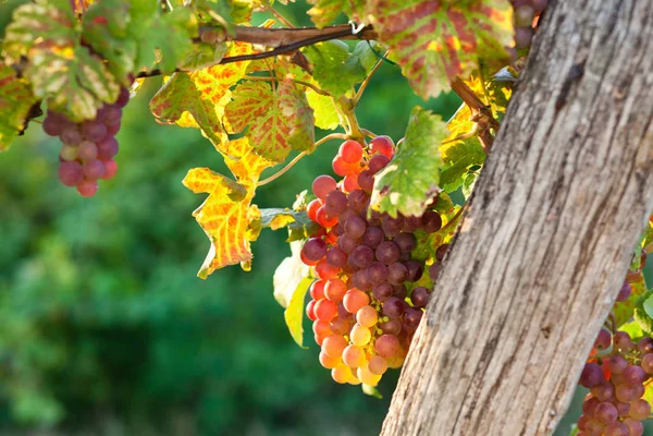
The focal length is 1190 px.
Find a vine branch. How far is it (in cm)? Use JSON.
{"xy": [273, 39], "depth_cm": 68.1}
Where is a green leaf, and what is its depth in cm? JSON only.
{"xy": [413, 168], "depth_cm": 64.6}
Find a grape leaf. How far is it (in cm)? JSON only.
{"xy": [228, 206], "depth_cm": 77.1}
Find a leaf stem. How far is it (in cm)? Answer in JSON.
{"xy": [299, 157], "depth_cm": 77.7}
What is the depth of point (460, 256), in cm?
64.8
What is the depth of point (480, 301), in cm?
64.4
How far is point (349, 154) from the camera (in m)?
0.75
